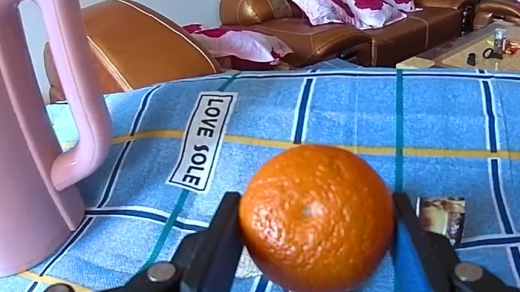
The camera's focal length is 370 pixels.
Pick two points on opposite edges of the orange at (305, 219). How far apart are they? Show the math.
Real size ≈ 4.3 cm
Edges: (239, 219), (393, 219)
Apparent size = 393 - 239 = 154 px
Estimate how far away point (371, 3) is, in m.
2.460
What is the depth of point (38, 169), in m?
0.205
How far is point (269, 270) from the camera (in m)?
0.095
